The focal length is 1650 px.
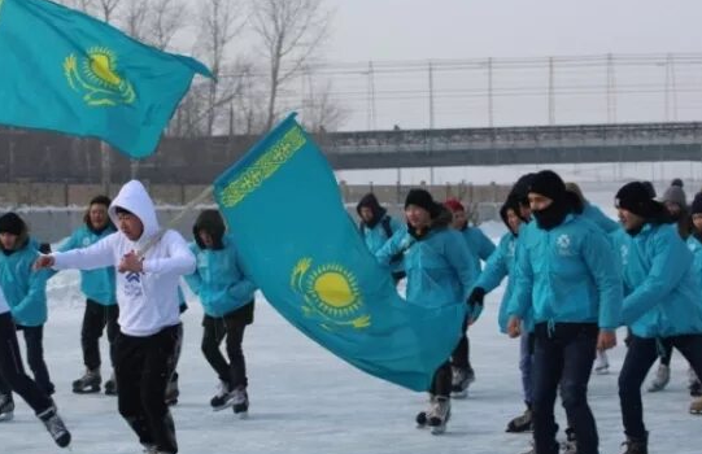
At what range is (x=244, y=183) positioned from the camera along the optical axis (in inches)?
355

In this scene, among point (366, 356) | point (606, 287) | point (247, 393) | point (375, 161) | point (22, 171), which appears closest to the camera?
point (606, 287)

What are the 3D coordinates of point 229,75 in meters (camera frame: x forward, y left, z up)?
(57.70, 4.27, 5.29)

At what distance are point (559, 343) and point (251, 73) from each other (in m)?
51.5

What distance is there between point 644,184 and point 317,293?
6.34ft

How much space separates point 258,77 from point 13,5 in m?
50.0

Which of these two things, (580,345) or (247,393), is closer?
(580,345)

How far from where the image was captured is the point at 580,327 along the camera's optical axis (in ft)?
26.8

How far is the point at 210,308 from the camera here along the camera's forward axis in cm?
1211

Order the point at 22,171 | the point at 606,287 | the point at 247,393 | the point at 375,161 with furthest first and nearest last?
the point at 375,161, the point at 22,171, the point at 247,393, the point at 606,287

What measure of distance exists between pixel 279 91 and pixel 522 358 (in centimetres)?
5045

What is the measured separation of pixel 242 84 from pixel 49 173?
29.9 ft

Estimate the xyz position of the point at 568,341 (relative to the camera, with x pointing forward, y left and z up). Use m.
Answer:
(8.19, -1.08, -0.57)

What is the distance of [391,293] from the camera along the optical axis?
985 centimetres

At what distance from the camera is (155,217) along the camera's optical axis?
8.54 meters

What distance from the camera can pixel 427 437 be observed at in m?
10.7

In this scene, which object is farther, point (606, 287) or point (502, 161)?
point (502, 161)

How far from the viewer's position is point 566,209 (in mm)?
8215

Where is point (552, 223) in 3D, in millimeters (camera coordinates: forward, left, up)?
(8191, -998, 16)

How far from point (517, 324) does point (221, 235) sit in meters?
3.91

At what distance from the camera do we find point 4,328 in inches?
392

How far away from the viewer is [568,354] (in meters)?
8.19

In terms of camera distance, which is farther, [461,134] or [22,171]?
[461,134]
